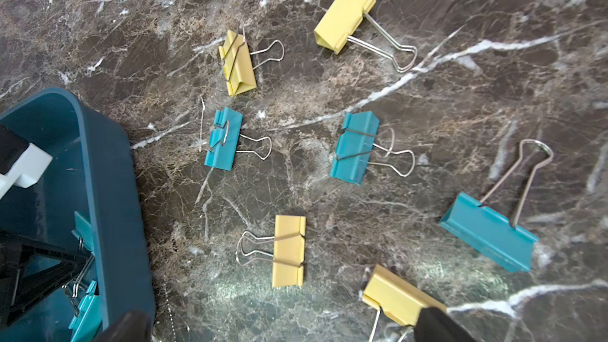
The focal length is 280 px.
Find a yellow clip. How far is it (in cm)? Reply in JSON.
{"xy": [354, 1], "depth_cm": 23.2}
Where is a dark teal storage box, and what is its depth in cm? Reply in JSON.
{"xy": [88, 182], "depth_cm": 22.0}
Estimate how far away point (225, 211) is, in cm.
25.7
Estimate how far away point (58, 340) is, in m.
0.286
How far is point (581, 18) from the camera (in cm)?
19.5
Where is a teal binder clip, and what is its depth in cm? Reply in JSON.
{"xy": [474, 222], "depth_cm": 18.6}
